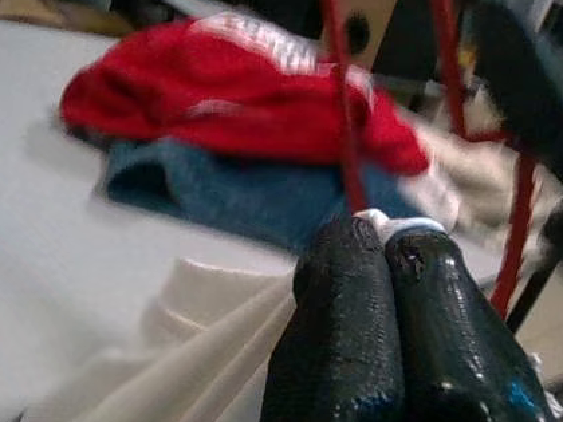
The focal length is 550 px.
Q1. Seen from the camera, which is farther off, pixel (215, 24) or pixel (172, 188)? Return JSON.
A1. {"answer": "pixel (215, 24)"}

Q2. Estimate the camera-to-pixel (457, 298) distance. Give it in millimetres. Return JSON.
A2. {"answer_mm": 67}

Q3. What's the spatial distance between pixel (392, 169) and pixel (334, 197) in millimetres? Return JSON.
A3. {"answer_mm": 92}

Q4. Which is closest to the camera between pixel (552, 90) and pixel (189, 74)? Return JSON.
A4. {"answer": "pixel (552, 90)"}

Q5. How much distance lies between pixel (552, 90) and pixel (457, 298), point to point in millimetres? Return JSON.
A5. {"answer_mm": 141}

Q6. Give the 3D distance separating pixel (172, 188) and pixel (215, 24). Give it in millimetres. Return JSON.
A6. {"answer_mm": 239}

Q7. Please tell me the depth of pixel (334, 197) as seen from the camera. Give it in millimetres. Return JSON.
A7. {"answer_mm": 536}

